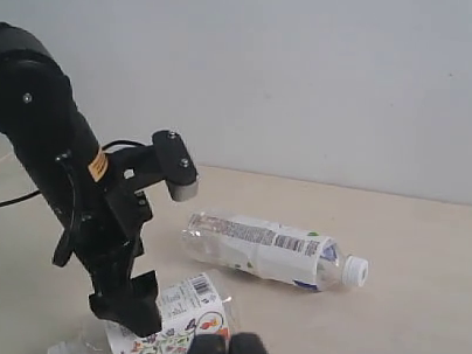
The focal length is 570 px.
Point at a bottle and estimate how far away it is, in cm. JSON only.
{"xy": [270, 250], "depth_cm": 61.1}
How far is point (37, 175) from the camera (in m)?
0.418
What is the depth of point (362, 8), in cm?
63.5
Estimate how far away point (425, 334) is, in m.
0.547
